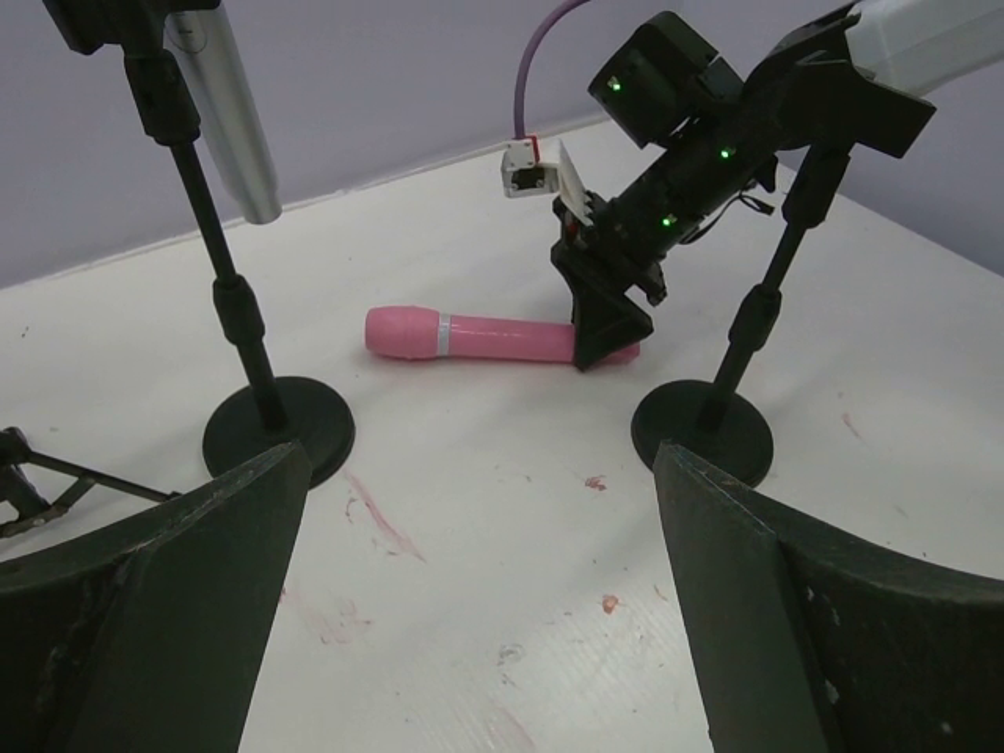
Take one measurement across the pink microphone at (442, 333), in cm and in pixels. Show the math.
True size: about 17.3 cm
Edges: (365, 331), (572, 337)
Size in pixels = sqrt((572 - 365)^2 + (337 - 331)^2) = 207 px
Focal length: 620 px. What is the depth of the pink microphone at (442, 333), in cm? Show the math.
Depth = focal length * true size / size in pixels = 620 * 17.3 / 207 = 51.8 cm
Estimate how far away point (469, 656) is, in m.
0.367
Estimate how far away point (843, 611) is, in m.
0.067
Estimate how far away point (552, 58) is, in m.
0.811
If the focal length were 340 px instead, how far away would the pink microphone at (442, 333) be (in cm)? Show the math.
Depth = focal length * true size / size in pixels = 340 * 17.3 / 207 = 28.4 cm
